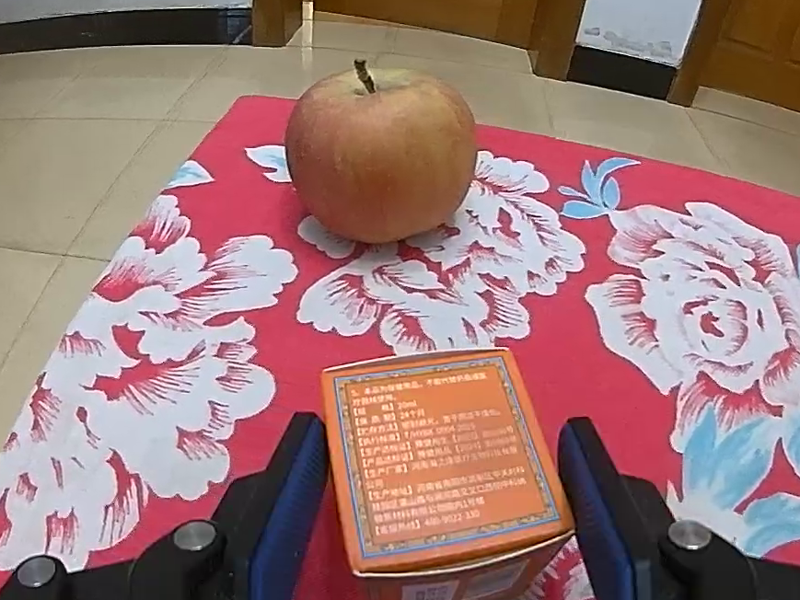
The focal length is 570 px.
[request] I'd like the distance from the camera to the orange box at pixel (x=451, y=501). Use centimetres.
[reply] Roughly 10.2 centimetres.
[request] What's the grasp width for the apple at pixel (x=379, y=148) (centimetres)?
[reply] Roughly 6.7 centimetres.
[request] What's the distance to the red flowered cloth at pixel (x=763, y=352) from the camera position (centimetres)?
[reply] Roughly 20.3 centimetres.
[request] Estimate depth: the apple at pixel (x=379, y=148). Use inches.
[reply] Roughly 7.0 inches.
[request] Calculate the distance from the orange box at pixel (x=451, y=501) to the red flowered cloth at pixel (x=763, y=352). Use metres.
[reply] Roughly 0.163 metres.
